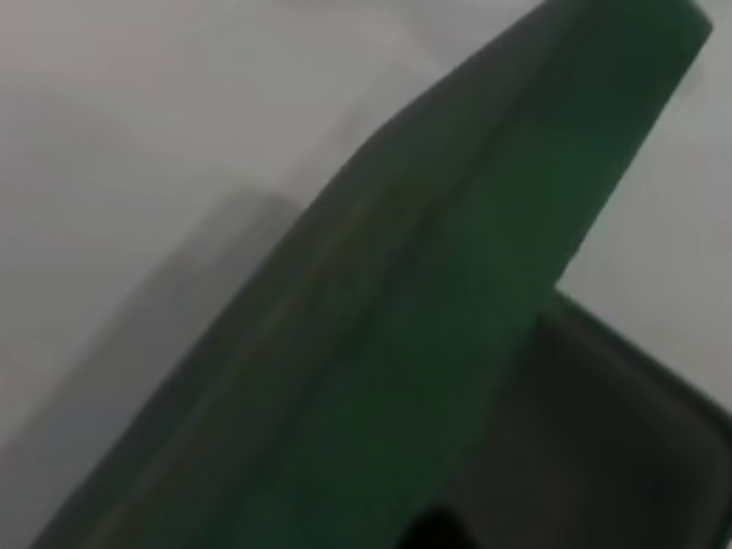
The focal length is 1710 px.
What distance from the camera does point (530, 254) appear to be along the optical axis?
195mm

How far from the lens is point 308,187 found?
0.979 ft

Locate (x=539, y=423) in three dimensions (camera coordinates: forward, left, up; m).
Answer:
(0.273, -0.026, -0.023)

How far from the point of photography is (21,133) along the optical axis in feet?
0.92

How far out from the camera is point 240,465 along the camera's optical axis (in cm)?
16.9

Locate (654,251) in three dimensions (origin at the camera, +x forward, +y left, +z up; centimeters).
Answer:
(32.3, -5.2, 0.4)

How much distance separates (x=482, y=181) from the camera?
195 mm

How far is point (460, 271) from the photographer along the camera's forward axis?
0.19 m

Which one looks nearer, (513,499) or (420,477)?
(420,477)

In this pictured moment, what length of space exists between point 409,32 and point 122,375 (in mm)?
104

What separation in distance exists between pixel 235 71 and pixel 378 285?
0.429ft

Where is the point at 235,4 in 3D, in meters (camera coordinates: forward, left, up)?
(0.317, 0.024, 0.050)

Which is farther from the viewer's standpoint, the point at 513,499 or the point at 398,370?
the point at 513,499

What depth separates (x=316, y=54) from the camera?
0.32 m

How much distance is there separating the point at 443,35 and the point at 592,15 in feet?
0.40

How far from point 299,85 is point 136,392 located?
0.08 m

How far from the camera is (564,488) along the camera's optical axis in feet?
0.88

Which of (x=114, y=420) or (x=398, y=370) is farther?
(x=114, y=420)

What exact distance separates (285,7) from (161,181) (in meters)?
0.05

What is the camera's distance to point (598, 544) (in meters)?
0.27

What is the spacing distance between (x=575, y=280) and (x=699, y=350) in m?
0.03
